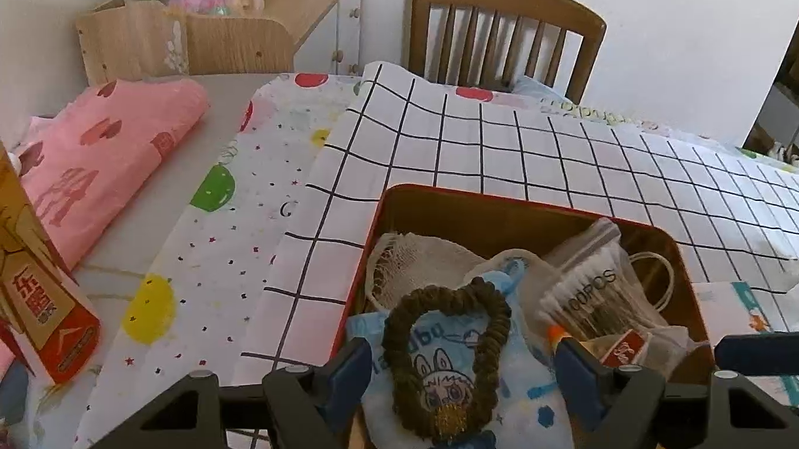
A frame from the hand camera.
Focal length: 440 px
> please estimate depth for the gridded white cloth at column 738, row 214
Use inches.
15.9
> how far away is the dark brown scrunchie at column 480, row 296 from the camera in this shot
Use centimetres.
20.6
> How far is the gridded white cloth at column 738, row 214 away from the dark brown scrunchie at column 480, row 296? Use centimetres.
35.2
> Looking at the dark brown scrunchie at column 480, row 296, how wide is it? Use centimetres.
4.8
